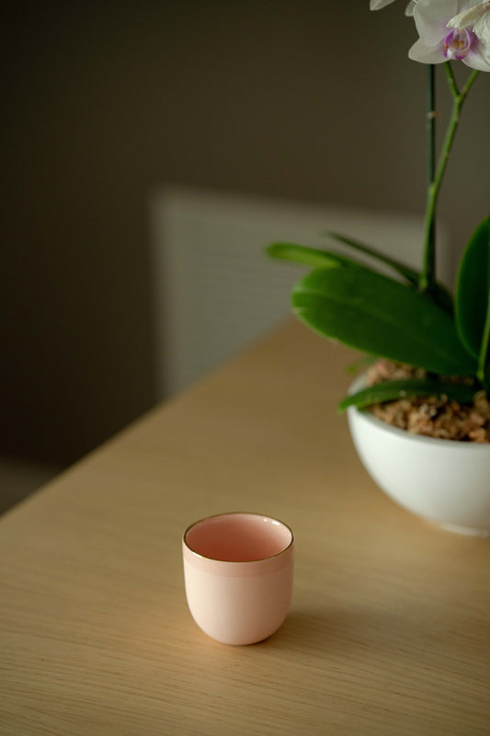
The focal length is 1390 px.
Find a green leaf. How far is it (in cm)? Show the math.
Location: (381, 319)
Edge pixels: (298, 284), (474, 363)
Apparent size = √((474 − 298)² + (363 − 284)²) = 193 px
True size ≈ 13.7 cm
Depth = focal length × true size / apparent size = 1390 × 13.7 / 193 = 98.7 cm
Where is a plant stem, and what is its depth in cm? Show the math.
Location: (438, 178)
Edge pixels: (422, 290), (450, 63)
Apparent size = √((450 − 422)² + (290 − 63)²) = 229 px
True size ≈ 15.8 cm
Depth = focal length × true size / apparent size = 1390 × 15.8 / 229 = 95.9 cm
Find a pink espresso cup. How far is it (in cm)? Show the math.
Location: (238, 575)
Edge pixels: (237, 513), (240, 643)
Apparent size = √((240 − 237)² + (643 − 513)²) = 130 px
True size ≈ 8.2 cm
Depth = focal length × true size / apparent size = 1390 × 8.2 / 130 = 87.7 cm
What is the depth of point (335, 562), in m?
0.98
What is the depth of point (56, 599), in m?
0.94
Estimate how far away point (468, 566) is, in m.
0.98
